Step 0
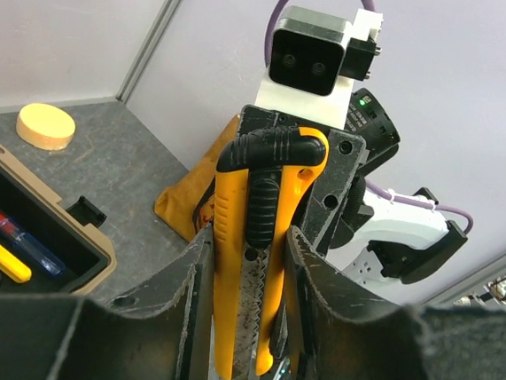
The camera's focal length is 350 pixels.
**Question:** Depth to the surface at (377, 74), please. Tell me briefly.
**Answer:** Approximately 0.777 metres.

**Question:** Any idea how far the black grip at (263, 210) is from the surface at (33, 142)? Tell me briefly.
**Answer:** 0.764 metres

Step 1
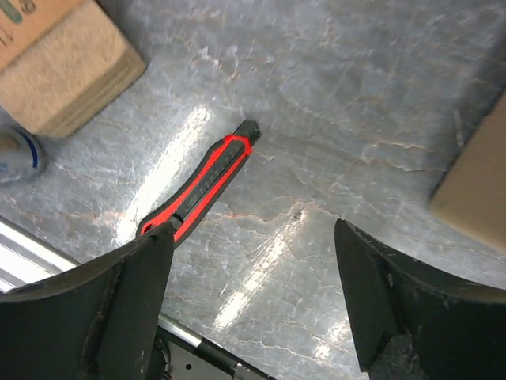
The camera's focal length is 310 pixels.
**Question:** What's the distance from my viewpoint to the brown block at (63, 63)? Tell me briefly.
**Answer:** 0.216 metres or so.

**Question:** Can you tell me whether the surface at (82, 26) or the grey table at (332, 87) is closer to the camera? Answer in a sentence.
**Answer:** It's the surface at (82, 26).

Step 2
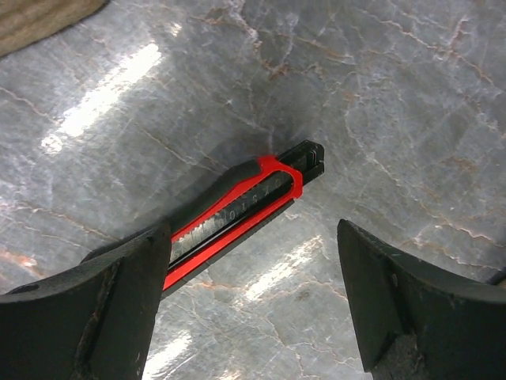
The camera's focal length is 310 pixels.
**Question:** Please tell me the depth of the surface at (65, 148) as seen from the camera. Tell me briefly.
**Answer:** 0.143 metres, roughly.

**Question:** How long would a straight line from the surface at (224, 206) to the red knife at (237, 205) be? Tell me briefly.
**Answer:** About 0.006 metres.

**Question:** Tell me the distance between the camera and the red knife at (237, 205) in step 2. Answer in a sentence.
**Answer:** That's 0.150 metres.

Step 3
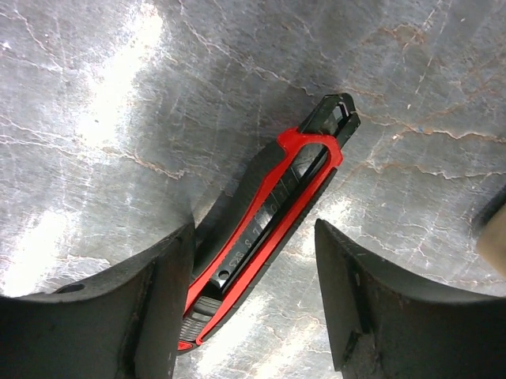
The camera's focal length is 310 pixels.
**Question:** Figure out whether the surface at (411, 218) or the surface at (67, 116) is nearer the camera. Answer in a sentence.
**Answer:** That would be the surface at (67, 116).

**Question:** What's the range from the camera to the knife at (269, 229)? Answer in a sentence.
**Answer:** It's 0.137 metres away.

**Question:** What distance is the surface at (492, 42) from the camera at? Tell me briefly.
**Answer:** Looks like 0.130 metres.

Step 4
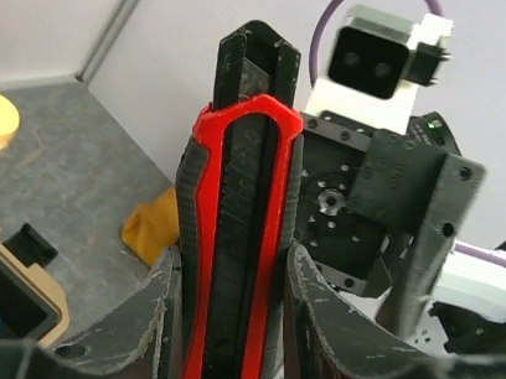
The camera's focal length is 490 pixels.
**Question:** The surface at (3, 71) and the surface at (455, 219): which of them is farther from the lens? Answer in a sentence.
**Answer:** The farther one is the surface at (3, 71).

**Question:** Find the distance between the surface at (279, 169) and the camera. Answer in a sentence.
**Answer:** That's 0.130 metres.

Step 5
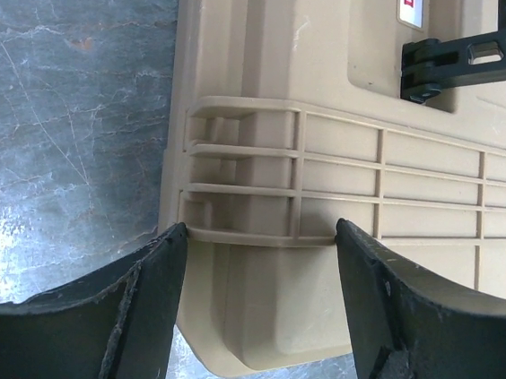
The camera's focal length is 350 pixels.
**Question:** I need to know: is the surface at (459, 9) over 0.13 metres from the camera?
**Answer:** yes

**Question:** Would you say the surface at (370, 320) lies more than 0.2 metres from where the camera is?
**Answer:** no

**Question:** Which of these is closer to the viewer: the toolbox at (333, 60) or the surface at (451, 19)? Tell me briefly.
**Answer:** The toolbox at (333, 60), I think.

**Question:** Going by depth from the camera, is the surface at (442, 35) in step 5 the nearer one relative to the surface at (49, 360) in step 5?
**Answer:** no

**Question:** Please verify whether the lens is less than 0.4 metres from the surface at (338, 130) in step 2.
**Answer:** yes

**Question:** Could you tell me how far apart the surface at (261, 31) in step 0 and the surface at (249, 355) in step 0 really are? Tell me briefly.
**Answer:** Approximately 0.837 metres.

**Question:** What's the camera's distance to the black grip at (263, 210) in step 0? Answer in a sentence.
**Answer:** I'd estimate 0.123 metres.

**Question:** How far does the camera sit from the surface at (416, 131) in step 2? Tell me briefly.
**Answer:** About 0.172 metres from the camera.

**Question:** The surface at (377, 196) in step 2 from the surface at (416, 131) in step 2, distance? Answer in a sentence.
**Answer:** That's roughly 0.042 metres.

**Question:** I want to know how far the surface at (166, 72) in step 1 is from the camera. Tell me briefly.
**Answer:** Roughly 0.269 metres from the viewpoint.

